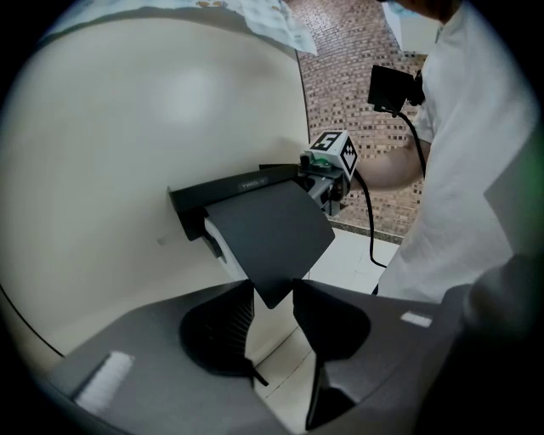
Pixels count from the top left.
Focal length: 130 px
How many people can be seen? One
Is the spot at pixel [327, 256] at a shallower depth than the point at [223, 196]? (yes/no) no
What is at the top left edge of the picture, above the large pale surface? Light blue and white patterned cloth
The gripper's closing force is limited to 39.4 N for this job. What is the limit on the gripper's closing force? The gripper's closing force is limited to 39.4 N.
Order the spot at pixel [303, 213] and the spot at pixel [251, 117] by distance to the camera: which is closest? the spot at pixel [303, 213]
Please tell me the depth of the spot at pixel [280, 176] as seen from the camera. 155 millimetres
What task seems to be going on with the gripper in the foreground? Gripping a dark, flat panel-like object
